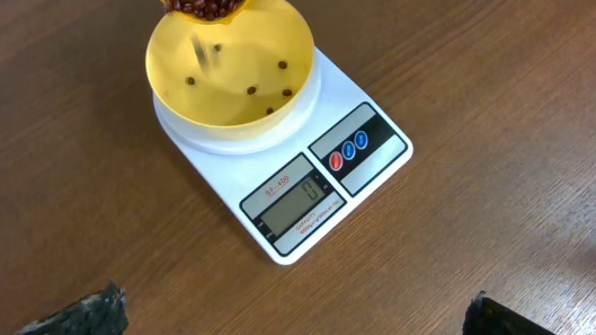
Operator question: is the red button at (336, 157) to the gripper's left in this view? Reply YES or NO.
NO
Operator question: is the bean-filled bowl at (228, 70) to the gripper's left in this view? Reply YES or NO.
YES
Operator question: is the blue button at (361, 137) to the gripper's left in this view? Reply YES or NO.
NO
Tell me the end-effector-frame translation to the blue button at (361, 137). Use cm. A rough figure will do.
right 5 centimetres, down 3 centimetres, forward 22 centimetres
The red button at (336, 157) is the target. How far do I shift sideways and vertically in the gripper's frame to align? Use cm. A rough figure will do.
right 3 centimetres, down 4 centimetres
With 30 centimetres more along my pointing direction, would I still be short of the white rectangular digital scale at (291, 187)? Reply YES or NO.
NO
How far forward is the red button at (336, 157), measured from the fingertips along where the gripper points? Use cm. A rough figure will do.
21 centimetres
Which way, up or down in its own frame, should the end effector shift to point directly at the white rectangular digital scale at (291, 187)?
down
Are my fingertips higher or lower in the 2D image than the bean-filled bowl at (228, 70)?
lower
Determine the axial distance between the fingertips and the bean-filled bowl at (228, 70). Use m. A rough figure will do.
0.24 metres
